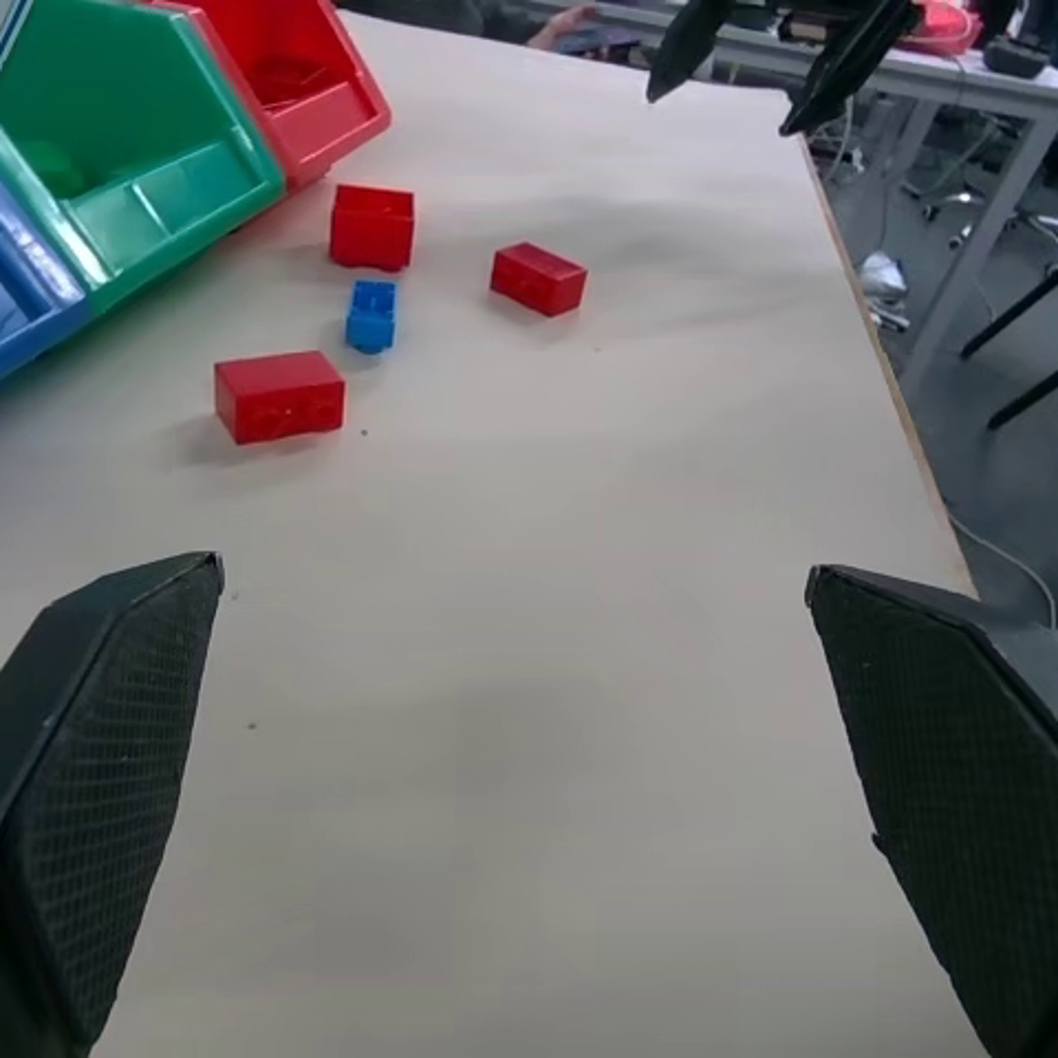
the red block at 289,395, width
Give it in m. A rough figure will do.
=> 0.02 meters
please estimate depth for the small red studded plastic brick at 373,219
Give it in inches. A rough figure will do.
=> 13 inches
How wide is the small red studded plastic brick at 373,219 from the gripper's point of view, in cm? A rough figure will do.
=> 3 centimeters
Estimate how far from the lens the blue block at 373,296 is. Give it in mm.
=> 294 millimeters
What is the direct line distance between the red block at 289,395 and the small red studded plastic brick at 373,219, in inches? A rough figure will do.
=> 5 inches
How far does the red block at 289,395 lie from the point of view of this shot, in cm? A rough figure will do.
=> 24 centimeters
